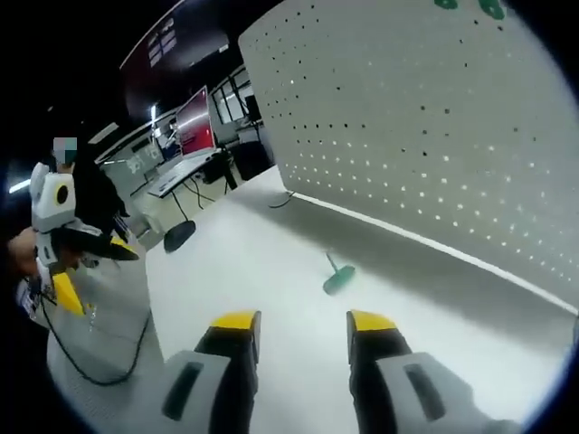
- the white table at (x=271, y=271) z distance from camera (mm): 265
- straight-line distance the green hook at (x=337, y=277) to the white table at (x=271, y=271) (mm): 95
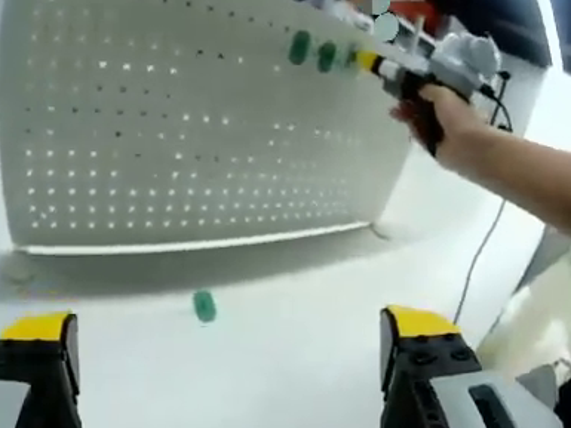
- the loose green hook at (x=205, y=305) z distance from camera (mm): 374
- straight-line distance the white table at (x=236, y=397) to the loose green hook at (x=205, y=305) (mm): 127
